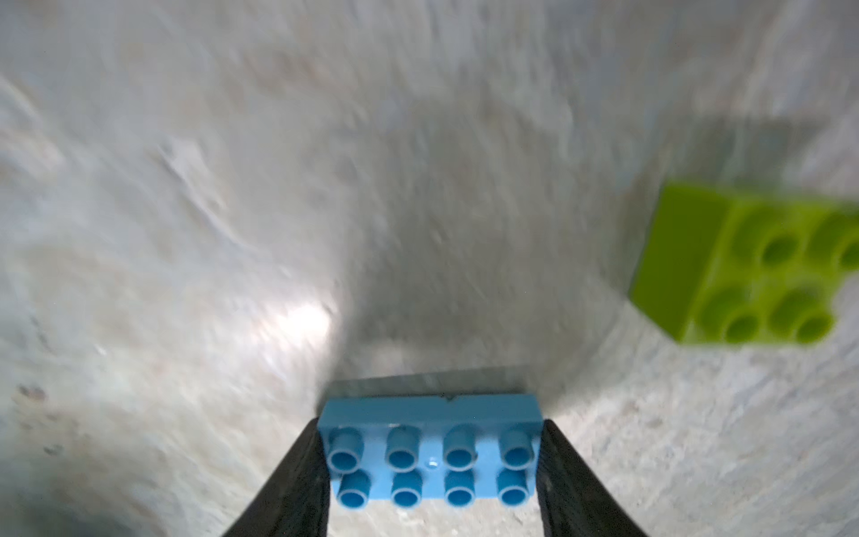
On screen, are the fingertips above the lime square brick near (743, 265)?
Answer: no
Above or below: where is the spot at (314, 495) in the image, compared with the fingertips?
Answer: below
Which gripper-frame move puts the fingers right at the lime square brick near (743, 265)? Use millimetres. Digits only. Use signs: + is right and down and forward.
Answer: +64, -59, -5
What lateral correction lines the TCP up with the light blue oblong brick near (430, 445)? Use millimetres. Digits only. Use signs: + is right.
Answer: -3
